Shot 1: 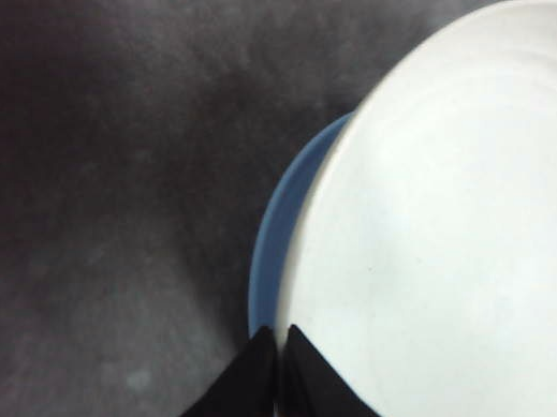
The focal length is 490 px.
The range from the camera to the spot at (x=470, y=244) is 16.2 centimetres.
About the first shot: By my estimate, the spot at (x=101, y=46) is 20.8 centimetres from the camera.
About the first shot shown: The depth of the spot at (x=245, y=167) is 22.7 centimetres.
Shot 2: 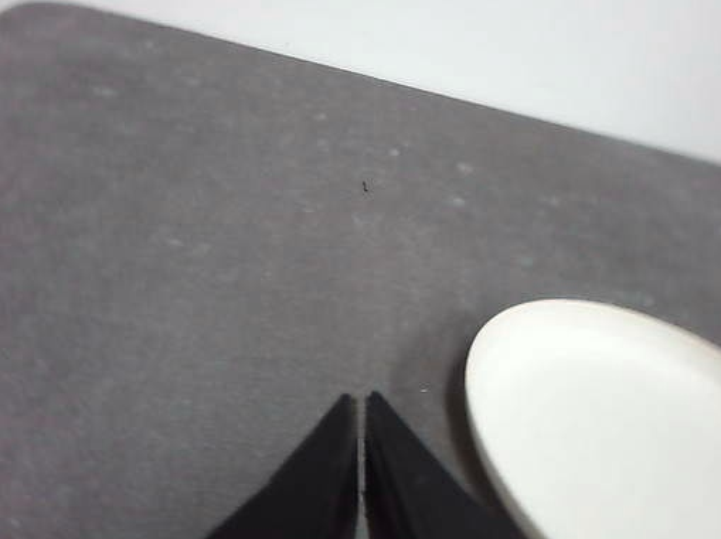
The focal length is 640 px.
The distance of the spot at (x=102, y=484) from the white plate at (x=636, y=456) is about 24.0 centimetres.
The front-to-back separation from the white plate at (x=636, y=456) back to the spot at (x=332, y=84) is 34.8 centimetres.
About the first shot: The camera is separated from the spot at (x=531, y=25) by 14.8 centimetres.
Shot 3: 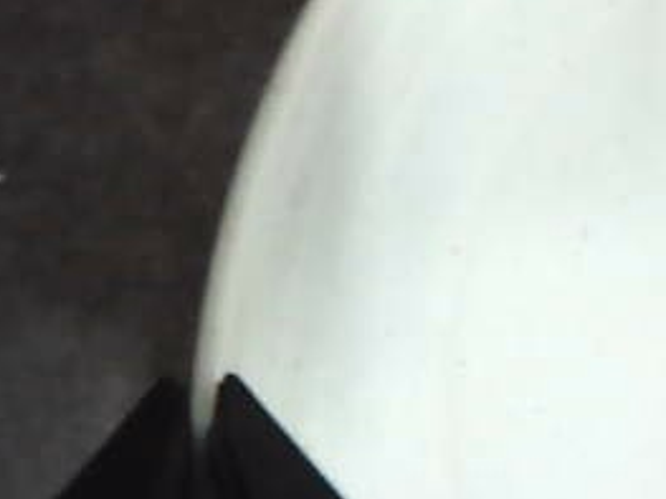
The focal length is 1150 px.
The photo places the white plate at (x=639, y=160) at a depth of 15.7 centimetres.
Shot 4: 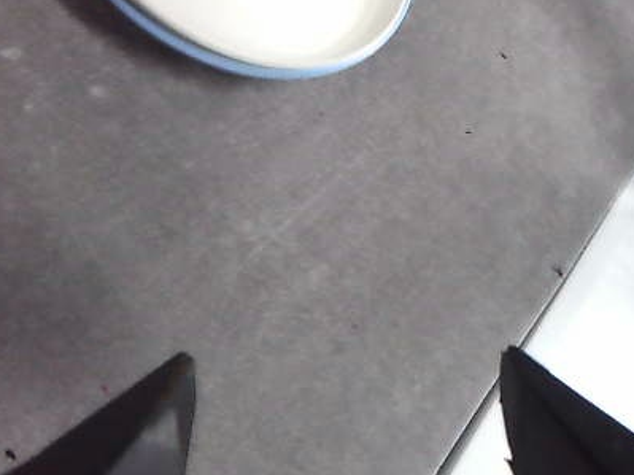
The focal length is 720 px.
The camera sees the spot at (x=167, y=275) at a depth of 35.5 centimetres.
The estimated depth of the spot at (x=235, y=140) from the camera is 39.6 centimetres.
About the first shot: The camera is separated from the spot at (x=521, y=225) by 17.4 centimetres.
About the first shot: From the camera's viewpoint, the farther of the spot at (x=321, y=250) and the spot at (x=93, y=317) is the spot at (x=93, y=317).
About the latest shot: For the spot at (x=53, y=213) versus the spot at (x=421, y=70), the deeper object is the spot at (x=421, y=70).
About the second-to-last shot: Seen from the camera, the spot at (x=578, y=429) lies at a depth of 15.9 centimetres.
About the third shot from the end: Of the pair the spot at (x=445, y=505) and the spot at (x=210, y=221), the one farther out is the spot at (x=210, y=221).
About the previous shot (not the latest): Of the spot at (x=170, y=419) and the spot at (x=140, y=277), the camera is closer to the spot at (x=170, y=419).
